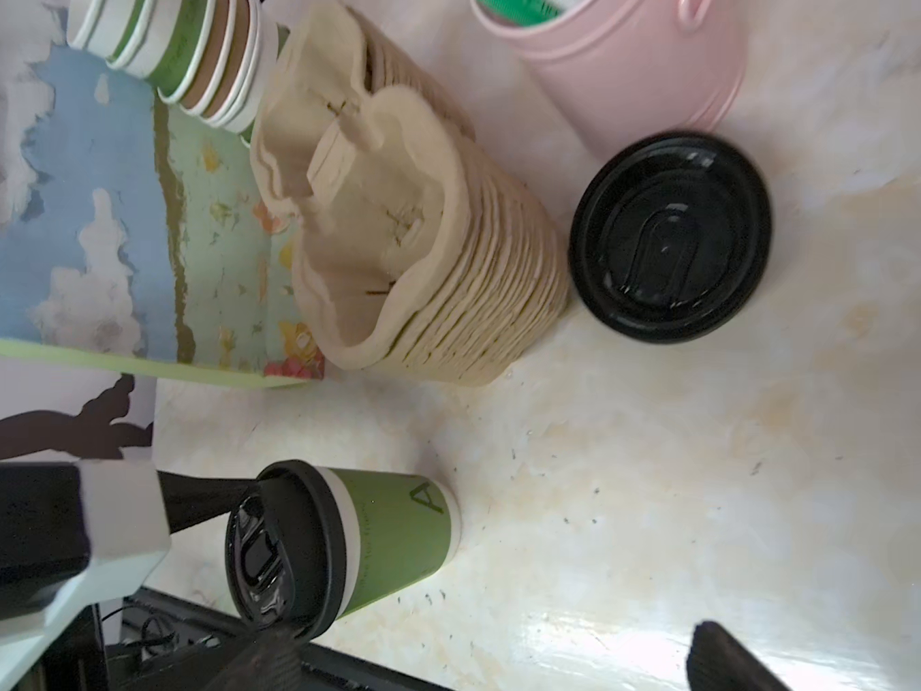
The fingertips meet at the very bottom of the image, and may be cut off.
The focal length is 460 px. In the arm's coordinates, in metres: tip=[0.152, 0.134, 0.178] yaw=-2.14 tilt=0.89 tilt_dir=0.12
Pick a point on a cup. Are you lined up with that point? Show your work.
Cup: pixel (333, 535)
Going straight down, the gripper lands at: (699, 545)
Offset right in the image ≈ -0.140 m
Offset up in the image ≈ 0.007 m
Image right, in the arm's axes = (cos(yaw), sin(yaw)) = (cos(-2.14), sin(-2.14)) = (-0.539, -0.842)
Image up, in the arm's axes = (-sin(yaw), cos(yaw)) = (0.842, -0.539)
Move = offset right × image right + offset up × image up = -0.140 × (-0.539, -0.842) + 0.007 × (0.842, -0.539) = (0.081, 0.114) m
Goal = tip + move = (0.152, 0.134) + (0.081, 0.114) = (0.233, 0.248) m
Distance to move = √(0.081² + 0.114²) = 0.140 m
Lined up (within 0.02 m)? 0.140 ≥ 0.02, so no
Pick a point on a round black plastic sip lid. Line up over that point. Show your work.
Round black plastic sip lid: pixel (669, 248)
Going straight down, the gripper lands at: (699, 545)
Offset right in the image ≈ 0.004 m
Offset up in the image ≈ 0.137 m
Image right, in the arm's axes = (cos(yaw), sin(yaw)) = (cos(-2.14), sin(-2.14)) = (-0.539, -0.842)
Image up, in the arm's axes = (-sin(yaw), cos(yaw)) = (0.842, -0.539)
Move = offset right × image right + offset up × image up = 0.004 × (-0.539, -0.842) + 0.137 × (0.842, -0.539) = (0.113, -0.077) m
Goal = tip + move = (0.152, 0.134) + (0.113, -0.077) = (0.265, 0.057) m
Distance to move = √(0.113² + (-0.077)²) = 0.137 m
Lined up to begin with (within 0.02 m)? 0.137 ≥ 0.02, so no
